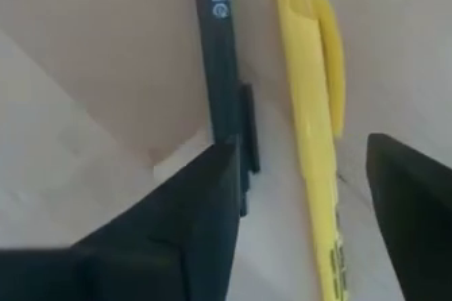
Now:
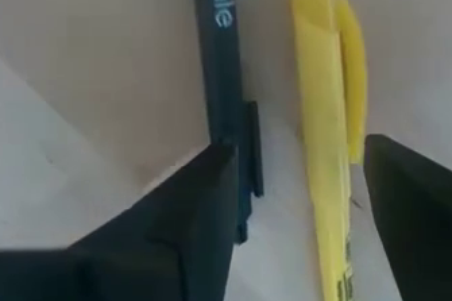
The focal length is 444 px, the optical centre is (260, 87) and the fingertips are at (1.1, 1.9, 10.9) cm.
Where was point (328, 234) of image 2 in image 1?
[319, 206]
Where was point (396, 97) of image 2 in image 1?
[373, 80]
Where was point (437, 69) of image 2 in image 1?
[406, 53]
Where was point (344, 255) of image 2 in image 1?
[335, 225]
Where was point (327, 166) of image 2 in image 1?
[315, 146]
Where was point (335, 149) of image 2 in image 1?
[321, 128]
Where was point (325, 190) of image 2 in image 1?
[315, 168]
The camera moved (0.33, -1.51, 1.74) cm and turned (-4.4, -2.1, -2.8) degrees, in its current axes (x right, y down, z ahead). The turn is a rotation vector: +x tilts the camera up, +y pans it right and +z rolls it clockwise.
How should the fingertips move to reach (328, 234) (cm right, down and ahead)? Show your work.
Match in image 1: (319, 206)
Lens distortion: small
With the camera's turn undone = (319, 206) rotated by (4.4, 2.1, 2.8) degrees = (329, 174)
Disparity in y = 174 − 234 = -60 px
Pixels from centre = 174 − 87 = 87 px
Depth = (focal length × move down − pixels from centre × move ahead) ÷ disparity = (444 × (-1.51) − 87 × 1.74) ÷ (-60) = (-670.44 − 151.38) ÷ (-60) = -821.82 ÷ (-60) = 13.7 cm
Right of the camera = (x − centre x) × depth ÷ focal length = (328 − 260) × 13.7 ÷ 444 = 2.1 cm
Down from the camera = (y − centre y) × depth ÷ focal length = (234 − 87) × 13.7 ÷ 444 = 4.5 cm
Offset = (right, down, depth) − fingertips = (2.1, 4.5, 13.7) − (1.1, 1.9, 10.9) = (1.0, 2.6, 2.8) cm
Would the fingertips close on that exact spot? no
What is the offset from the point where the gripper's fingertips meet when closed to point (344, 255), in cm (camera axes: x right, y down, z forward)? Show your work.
Match in image 1: (335, 225)
Lens distortion: small
With the camera's turn undone = (335, 225) rotated by (4.4, 2.1, 2.8) degrees = (344, 193)
Disparity in y = 193 − 255 = -62 px
Pixels from centre = 193 − 87 = 106 px
Depth = (focal length × move down − pixels from centre × move ahead) ÷ disparity = (444 × (-1.51) − 106 × 1.74) ÷ (-62) = (-670.44 − 184.44) ÷ (-62) = -854.88 ÷ (-62) = 13.8 cm
Right of the camera = (x − centre x) × depth ÷ focal length = (344 − 260) × 13.8 ÷ 444 = 2.6 cm
Down from the camera = (y − centre y) × depth ÷ focal length = (255 − 87) × 13.8 ÷ 444 = 5.2 cm
Offset = (right, down, depth) − fingertips = (2.6, 5.2, 13.8) − (1.1, 1.9, 10.9) = (1.5, 3.3, 2.9) cm
Would the fingertips close on that exact spot? no
